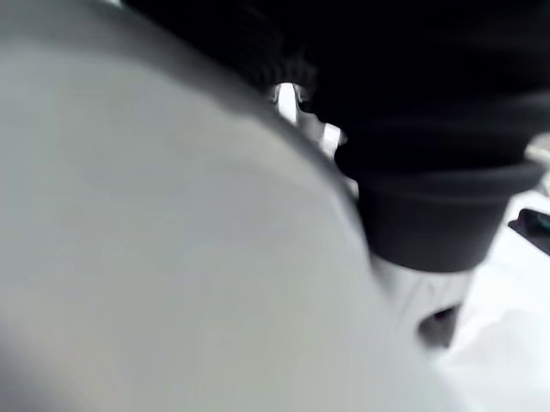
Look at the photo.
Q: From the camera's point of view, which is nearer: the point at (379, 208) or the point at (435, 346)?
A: The point at (379, 208).
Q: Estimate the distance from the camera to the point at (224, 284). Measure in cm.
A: Approx. 7 centimetres.
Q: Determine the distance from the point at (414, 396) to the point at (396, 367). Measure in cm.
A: Approx. 2 centimetres.
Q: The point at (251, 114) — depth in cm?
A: Approx. 8 centimetres.
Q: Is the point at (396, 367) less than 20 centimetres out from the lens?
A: Yes.
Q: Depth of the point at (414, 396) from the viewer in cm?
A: Approx. 8 centimetres.
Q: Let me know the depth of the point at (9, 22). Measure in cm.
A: Approx. 6 centimetres.
